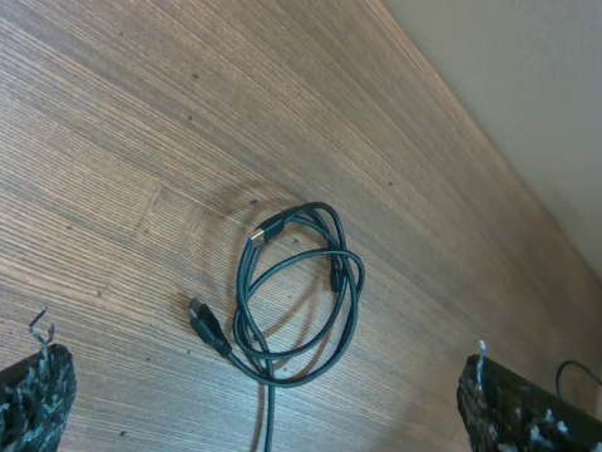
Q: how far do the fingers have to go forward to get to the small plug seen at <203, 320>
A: It's 17.3 centimeters.
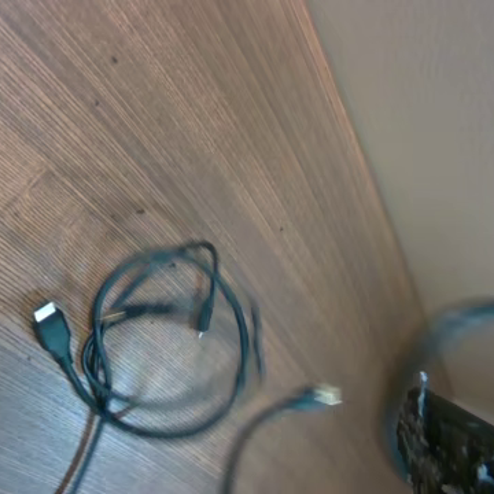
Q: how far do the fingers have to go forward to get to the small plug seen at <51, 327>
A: It's 17.4 centimeters.
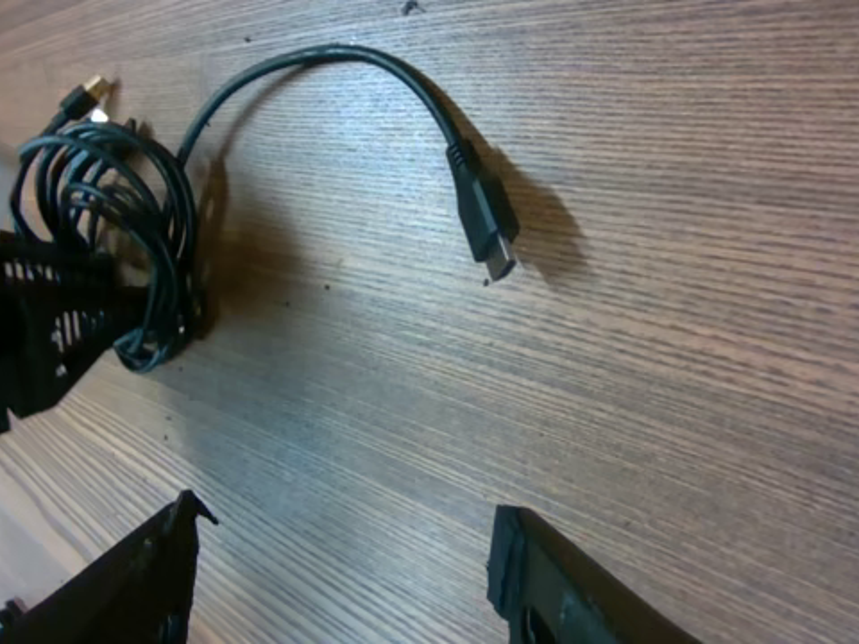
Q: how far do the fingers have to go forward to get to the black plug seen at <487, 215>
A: It's 11.5 centimeters.
